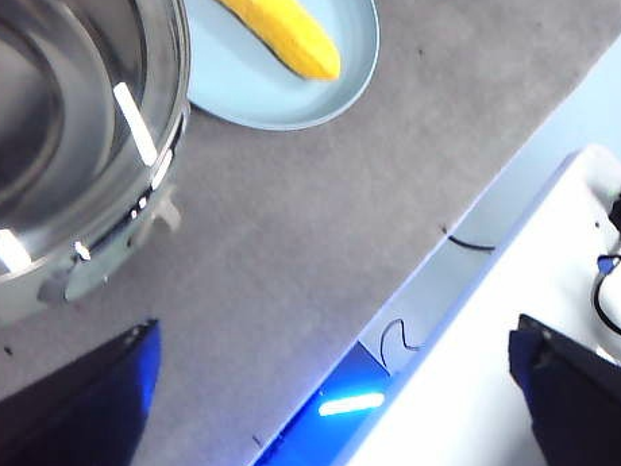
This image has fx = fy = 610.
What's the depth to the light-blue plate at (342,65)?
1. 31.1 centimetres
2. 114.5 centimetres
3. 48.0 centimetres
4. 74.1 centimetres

3

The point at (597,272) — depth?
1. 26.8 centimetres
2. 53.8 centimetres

2

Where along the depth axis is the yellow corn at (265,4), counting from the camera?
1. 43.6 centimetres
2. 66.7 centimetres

1

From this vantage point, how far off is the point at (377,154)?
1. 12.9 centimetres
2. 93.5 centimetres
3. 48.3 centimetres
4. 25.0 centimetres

3

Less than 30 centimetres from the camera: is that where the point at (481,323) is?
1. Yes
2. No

2

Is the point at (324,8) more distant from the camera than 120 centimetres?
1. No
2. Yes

1

